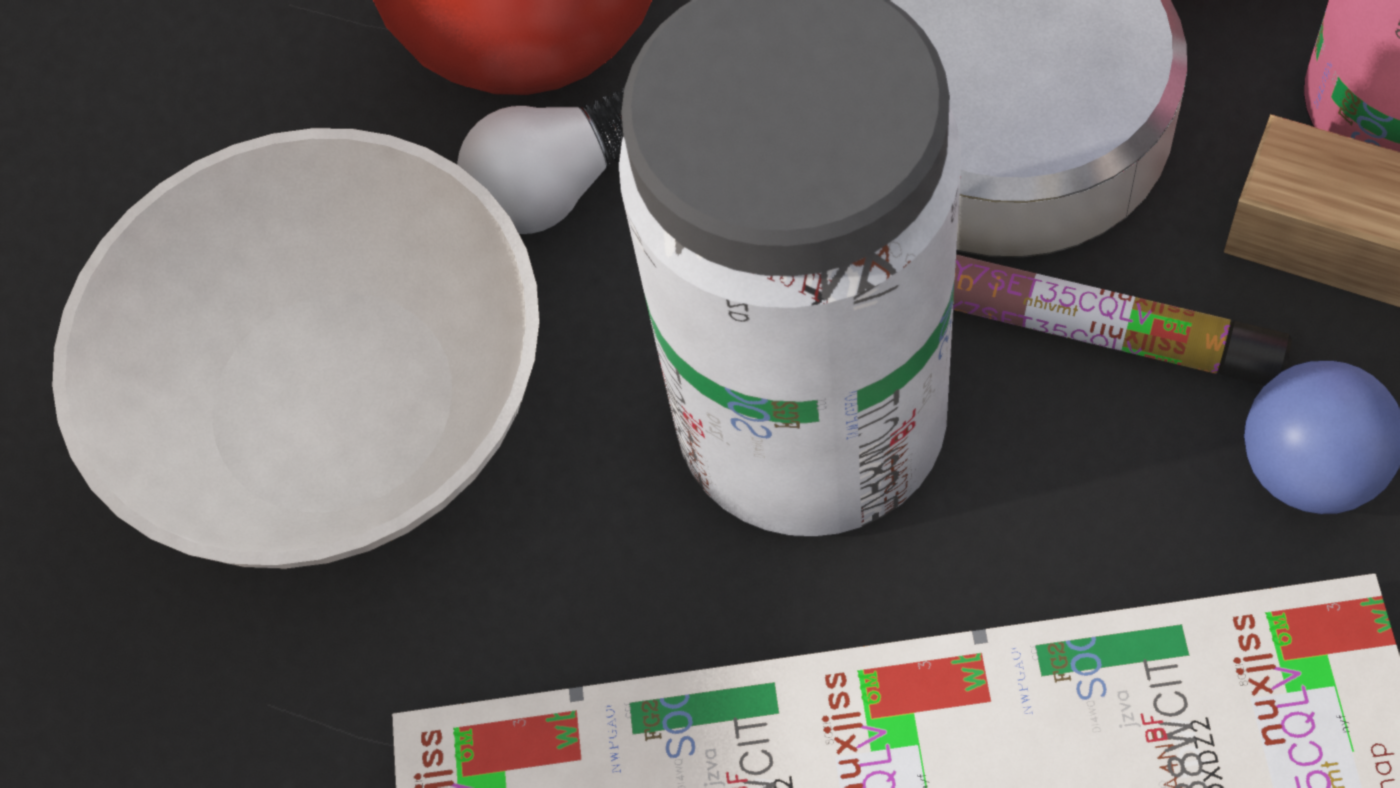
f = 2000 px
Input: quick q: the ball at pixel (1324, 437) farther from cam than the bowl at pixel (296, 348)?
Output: no
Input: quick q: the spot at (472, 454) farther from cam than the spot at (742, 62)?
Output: yes
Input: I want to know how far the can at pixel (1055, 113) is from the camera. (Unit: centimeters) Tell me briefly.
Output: 48.1 cm, roughly.
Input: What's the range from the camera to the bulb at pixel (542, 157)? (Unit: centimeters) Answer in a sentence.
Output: The depth is 49.4 cm.
